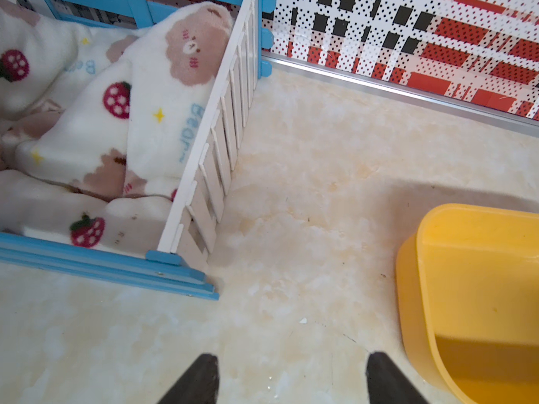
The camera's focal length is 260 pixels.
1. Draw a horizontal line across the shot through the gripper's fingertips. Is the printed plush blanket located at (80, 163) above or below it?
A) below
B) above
B)
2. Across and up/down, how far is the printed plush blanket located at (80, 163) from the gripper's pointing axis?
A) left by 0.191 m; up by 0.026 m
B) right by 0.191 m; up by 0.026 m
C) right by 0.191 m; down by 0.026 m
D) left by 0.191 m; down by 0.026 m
A)
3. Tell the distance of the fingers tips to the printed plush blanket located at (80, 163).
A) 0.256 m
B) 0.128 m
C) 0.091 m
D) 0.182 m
A)
